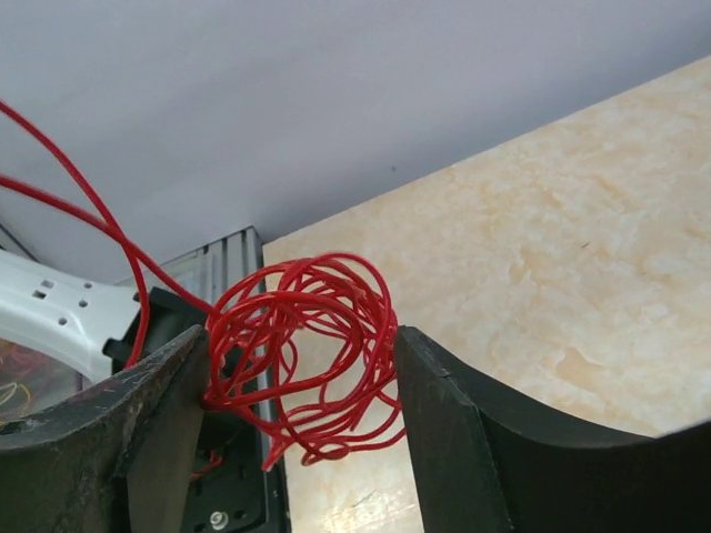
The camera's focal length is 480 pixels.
How far away does the surface at [537, 383] sit from the point where this was shot in inches? 14.8 in
i need the depth for the surface at [152, 411]
Report lengths in inches. 3.5 in
i need the depth for the surface at [119, 462]
Report lengths in inches. 2.9 in
How far is the surface at [294, 502] from me, looking through this camera in inches? 14.5 in
hey which is further back, the surface at [444, 390] or the surface at [8, 360] the surface at [8, 360]
how far away is the surface at [631, 77] from the camera in this shot
Report lengths in inches. 25.6 in
